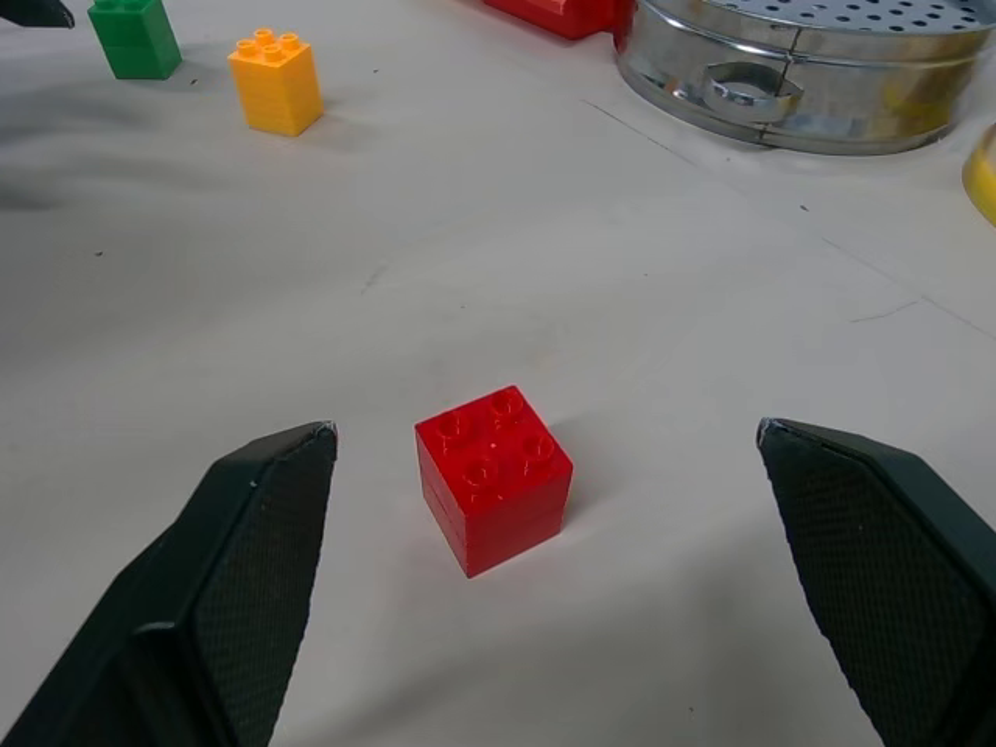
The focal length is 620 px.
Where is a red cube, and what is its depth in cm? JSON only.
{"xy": [490, 478], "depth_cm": 14.5}
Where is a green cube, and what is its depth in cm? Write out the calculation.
Position in the image: (136, 38)
Edge pixels: (102, 50), (169, 25)
Size in pixels = √((169 - 102)² + (50 - 25)²) = 72 px
Physical size ≈ 4.0 cm
Distance = focal length × physical size / size in pixels = 620 × 4.0 / 72 = 34.4 cm
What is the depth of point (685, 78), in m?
0.353
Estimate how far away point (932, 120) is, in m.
0.357
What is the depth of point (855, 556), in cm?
7.7
